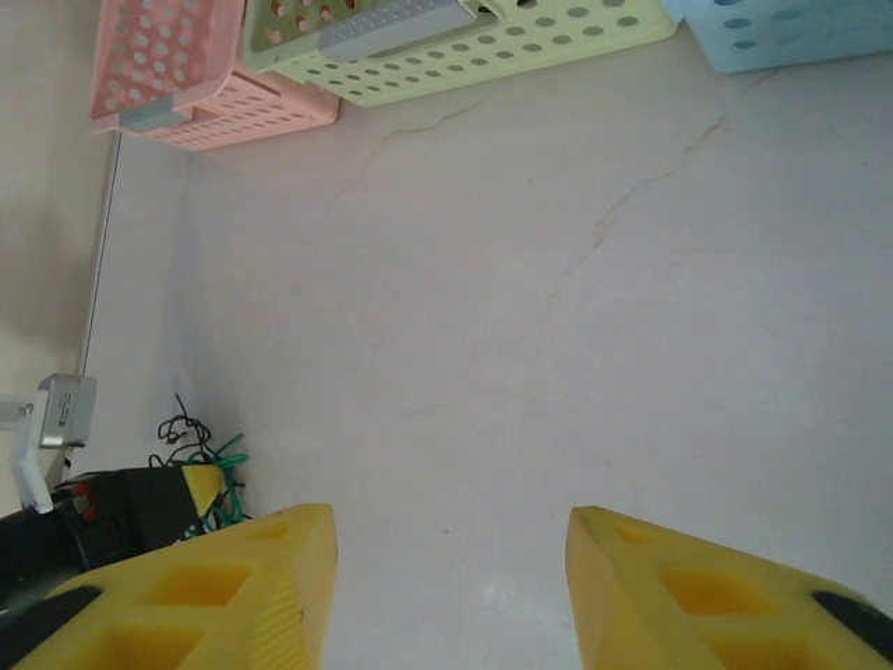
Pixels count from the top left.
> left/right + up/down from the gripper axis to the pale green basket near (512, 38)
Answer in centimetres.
Right: 2.7 centimetres / up: 8.1 centimetres.
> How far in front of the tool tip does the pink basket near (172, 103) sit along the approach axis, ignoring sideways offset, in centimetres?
28.9 centimetres.
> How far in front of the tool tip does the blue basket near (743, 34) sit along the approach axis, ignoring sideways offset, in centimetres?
14.1 centimetres.
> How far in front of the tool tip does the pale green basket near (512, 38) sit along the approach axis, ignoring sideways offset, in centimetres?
20.1 centimetres.
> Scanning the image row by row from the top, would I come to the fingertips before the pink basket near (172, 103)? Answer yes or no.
No.
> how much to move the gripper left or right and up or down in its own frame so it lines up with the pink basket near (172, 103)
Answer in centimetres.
Left: 17.0 centimetres / up: 4.9 centimetres.
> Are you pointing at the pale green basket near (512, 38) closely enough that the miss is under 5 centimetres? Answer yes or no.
No.
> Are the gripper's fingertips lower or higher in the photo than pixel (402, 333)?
Lower.
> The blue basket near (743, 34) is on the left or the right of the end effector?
Right.
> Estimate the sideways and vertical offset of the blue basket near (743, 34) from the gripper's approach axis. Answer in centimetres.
Right: 9.8 centimetres / up: 8.1 centimetres.
